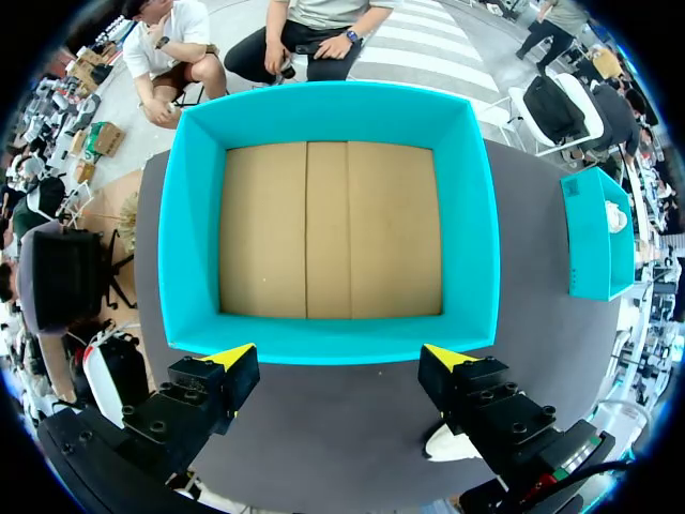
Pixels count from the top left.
[request] What depth does the camera see the spot at (435, 122) at?
1. 7.1 in
2. 10.1 in
3. 5.0 in
[reply] 2
[request] Does the camera see the spot at (500, 373) from a shorter distance than the shoebox near (333, 112)?
1. Yes
2. No
[reply] 1
[request] How far does the spot at (291, 208) lie from the point of view of this shot?
1. 6.4 in
2. 13.0 in
3. 18.4 in
4. 9.1 in
[reply] 2
[request] does the spot at (330, 272) sit further than 8.4 in away from the lens
1. No
2. Yes
[reply] 2
[request] Tell me the distance from the viewpoint to the spot at (283, 96).
1. 14.6 in
2. 8.3 in
[reply] 2
[request] depth from camera for the spot at (448, 313)
1. 26.2 in
2. 12.4 in
[reply] 2
